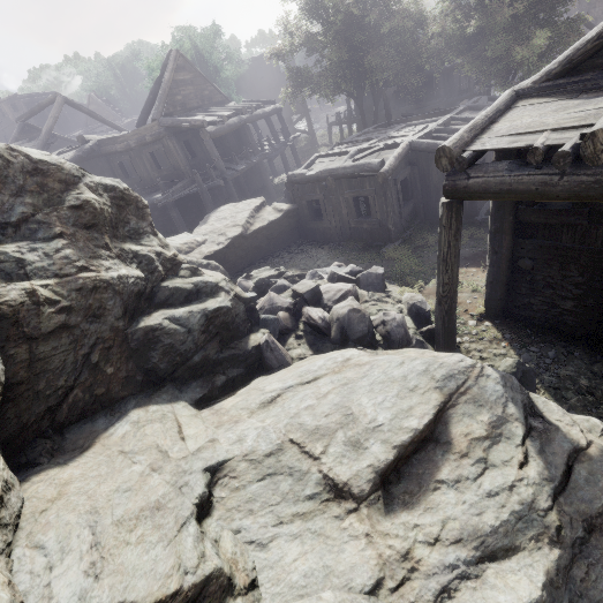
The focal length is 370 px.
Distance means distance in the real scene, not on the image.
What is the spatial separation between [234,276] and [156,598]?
40.6ft

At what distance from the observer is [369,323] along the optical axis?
26.9ft

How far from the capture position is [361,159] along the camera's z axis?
15033mm

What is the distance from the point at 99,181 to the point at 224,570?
266 inches

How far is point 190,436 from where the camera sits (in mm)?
5382

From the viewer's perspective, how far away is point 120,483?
4430 millimetres

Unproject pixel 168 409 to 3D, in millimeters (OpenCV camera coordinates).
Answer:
(-2116, 1758, 6065)

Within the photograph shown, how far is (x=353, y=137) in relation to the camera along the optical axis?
62.3ft

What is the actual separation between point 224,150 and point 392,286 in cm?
1763

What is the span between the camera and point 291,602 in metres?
3.64

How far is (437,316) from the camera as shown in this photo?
7727 millimetres

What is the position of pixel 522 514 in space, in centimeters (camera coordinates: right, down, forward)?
(257, 247, 402)

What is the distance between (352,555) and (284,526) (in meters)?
0.87

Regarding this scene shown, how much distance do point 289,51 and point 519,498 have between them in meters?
28.1

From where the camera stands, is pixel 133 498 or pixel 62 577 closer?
pixel 62 577

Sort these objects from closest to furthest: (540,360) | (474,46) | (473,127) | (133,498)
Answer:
(133,498) < (473,127) < (540,360) < (474,46)

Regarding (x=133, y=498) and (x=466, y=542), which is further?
(x=133, y=498)

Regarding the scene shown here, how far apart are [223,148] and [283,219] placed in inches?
442

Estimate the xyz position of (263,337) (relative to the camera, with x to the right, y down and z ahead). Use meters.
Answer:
(-0.83, 0.82, 8.38)

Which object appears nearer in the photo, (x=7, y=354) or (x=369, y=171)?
(x=7, y=354)

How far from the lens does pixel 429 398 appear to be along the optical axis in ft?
16.6

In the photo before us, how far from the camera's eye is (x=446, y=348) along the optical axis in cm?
796

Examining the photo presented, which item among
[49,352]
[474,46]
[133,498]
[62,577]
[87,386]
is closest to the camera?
[62,577]
